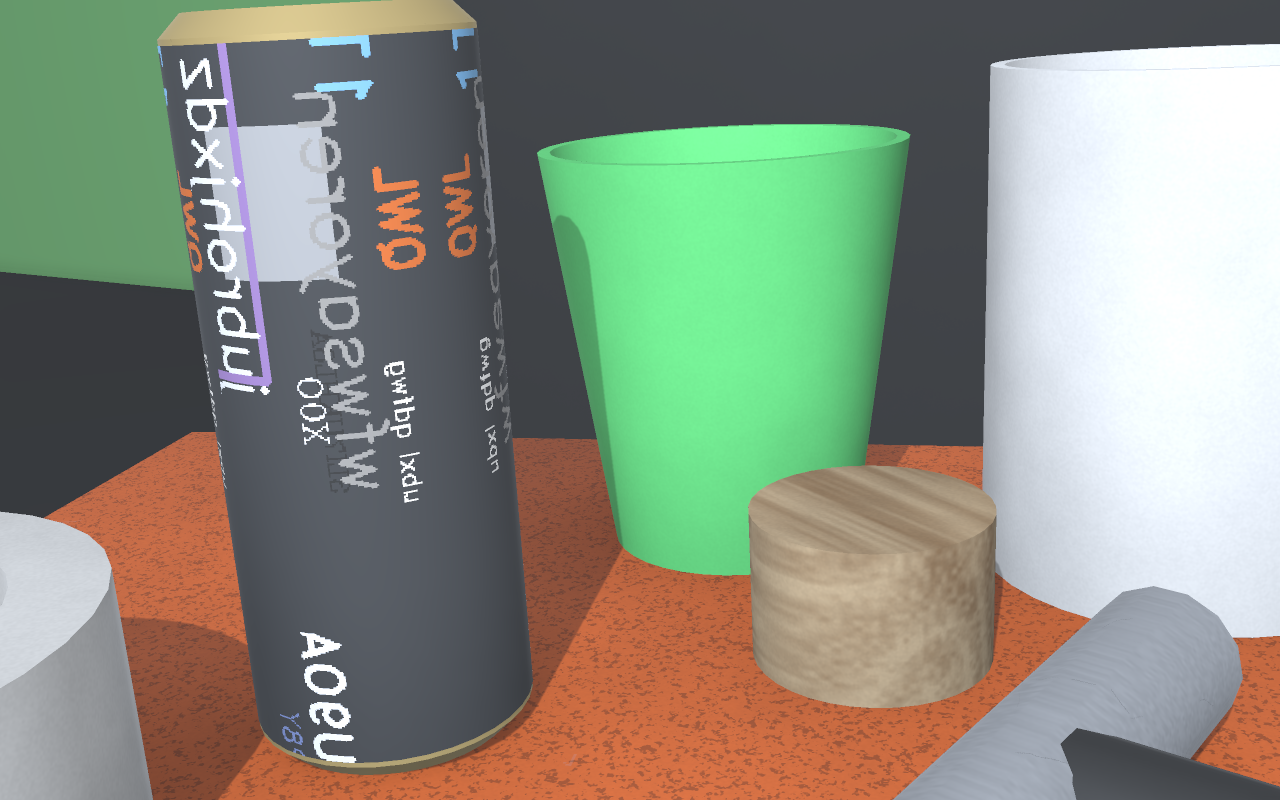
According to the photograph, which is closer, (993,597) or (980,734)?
(980,734)

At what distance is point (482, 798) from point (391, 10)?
0.133m

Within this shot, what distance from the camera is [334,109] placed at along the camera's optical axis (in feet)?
0.677

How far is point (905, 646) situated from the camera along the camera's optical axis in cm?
25.2

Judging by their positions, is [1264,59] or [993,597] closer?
[993,597]

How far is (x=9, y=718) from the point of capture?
0.181m

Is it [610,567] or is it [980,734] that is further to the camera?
[610,567]

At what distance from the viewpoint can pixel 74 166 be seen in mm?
4316

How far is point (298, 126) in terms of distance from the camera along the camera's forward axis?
0.206 metres

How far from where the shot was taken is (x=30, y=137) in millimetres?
4401

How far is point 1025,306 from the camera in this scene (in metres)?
0.285

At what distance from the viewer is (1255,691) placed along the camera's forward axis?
0.254 m

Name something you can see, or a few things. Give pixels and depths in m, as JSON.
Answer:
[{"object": "cylinder", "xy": [873, 585], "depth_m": 0.249}]

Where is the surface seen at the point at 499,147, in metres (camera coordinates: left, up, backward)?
(0.075, 0.134, -0.712)

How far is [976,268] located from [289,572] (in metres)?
0.511

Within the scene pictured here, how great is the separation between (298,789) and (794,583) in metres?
0.099

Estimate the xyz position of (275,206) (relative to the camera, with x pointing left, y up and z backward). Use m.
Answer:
(0.057, 0.030, -0.210)

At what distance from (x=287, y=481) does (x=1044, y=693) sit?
0.415 feet
